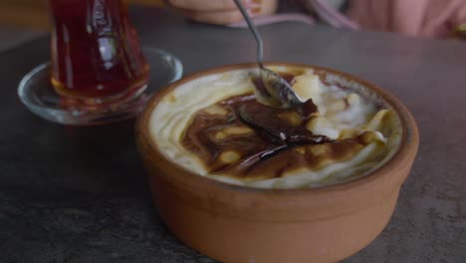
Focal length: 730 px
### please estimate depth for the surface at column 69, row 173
Roughly 15.7 inches

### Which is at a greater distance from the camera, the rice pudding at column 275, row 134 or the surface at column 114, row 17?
The surface at column 114, row 17

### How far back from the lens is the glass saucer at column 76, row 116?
Roughly 17.5 inches

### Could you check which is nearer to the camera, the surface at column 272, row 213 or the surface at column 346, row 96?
The surface at column 272, row 213

